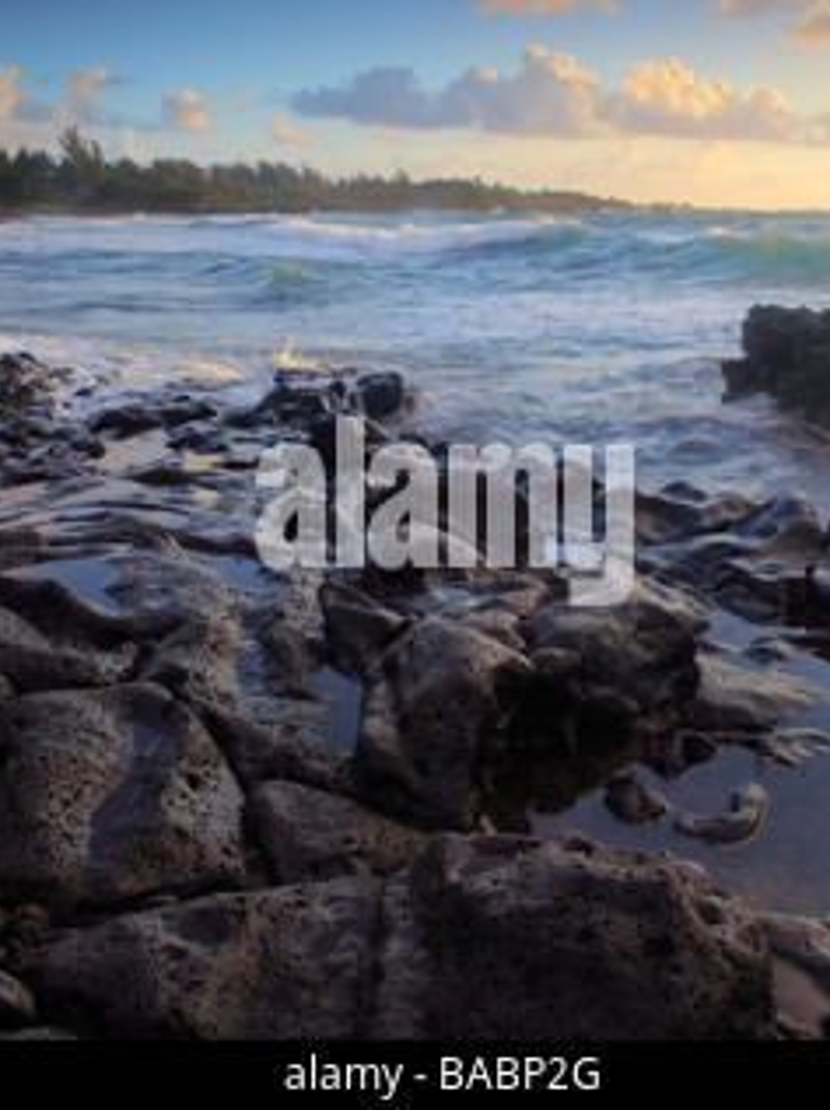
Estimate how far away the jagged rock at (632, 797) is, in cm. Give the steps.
Edge pixels: (613, 776), (655, 823)
Physical size ≈ 21.2 cm
Apparent size = sqrt((655 - 613)^2 + (823 - 776)^2) = 63 px
Focal length ≈ 900 px
Depth = focal length * physical size / apparent size = 900 * 21.2 / 63 = 302.9 cm
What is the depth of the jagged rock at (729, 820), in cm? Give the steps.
Edge pixels: (674, 831), (764, 789)
Physical size ≈ 31.9 cm
Apparent size = sqrt((764 - 674)^2 + (831 - 789)^2) = 99 px
Depth = focal length * physical size / apparent size = 900 * 31.9 / 99 = 290.0 cm
